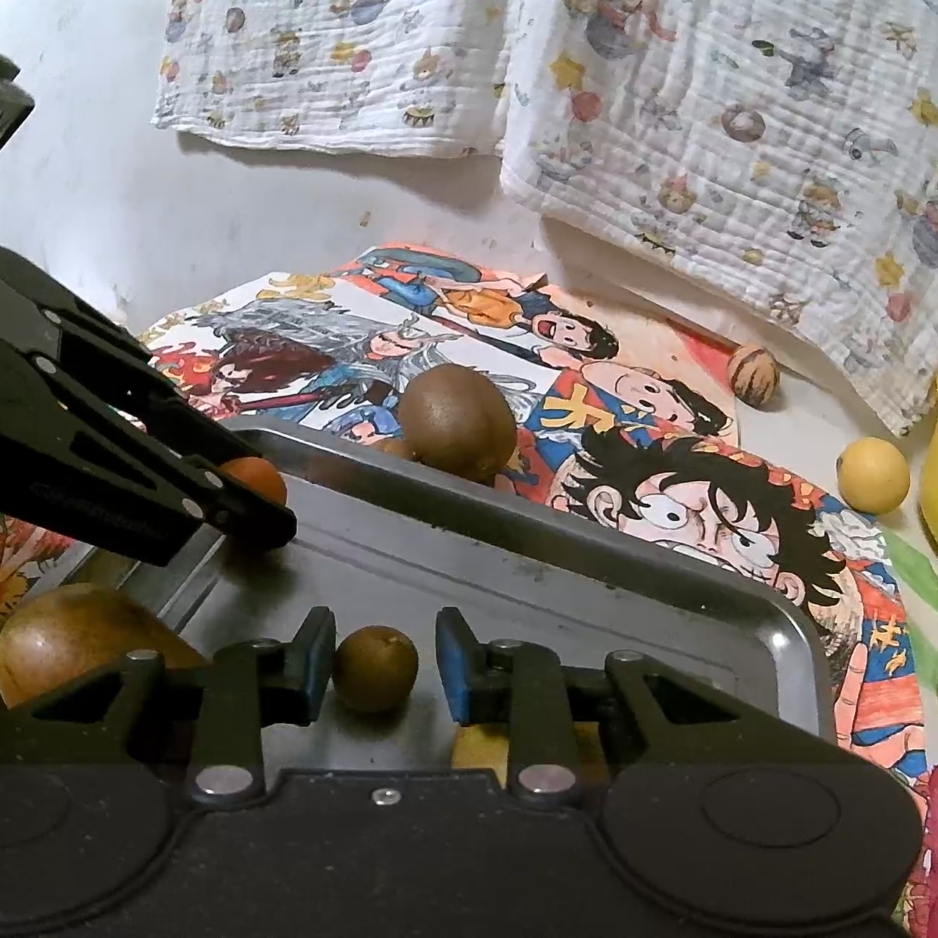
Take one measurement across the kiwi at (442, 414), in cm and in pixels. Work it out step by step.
Actual span ≈ 6.1 cm
Edges: (400, 399), (516, 440)
Span in the image = sqrt((516 - 400)^2 + (440 - 399)^2) = 123 px
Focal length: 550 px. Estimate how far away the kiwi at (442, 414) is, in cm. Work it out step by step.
Depth = focal length * actual span / span in the image = 550 * 6.1 / 123 = 27.3 cm
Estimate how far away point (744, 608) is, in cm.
20.3
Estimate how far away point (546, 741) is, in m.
0.065
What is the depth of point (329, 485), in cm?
24.7
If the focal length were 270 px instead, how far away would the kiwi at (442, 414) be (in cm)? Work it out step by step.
Depth = focal length * actual span / span in the image = 270 * 6.1 / 123 = 13.4 cm
